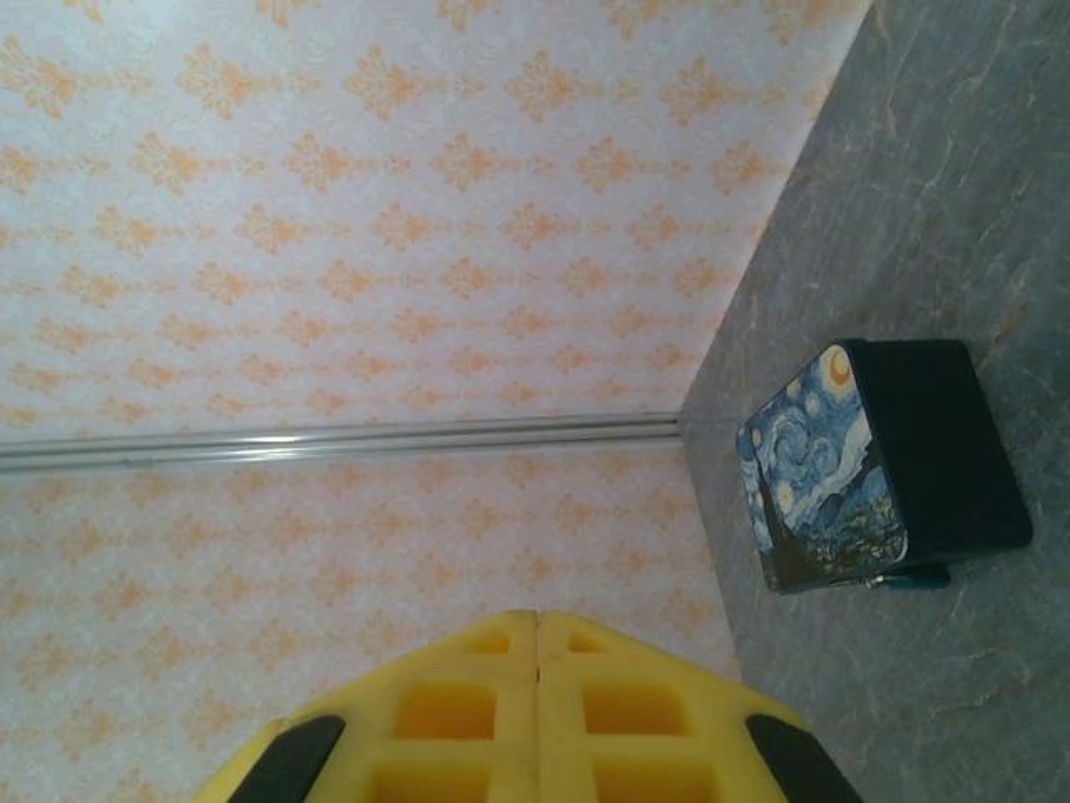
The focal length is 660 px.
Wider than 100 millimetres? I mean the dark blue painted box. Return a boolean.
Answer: True
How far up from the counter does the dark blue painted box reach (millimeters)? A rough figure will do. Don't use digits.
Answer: Seventy-six millimetres
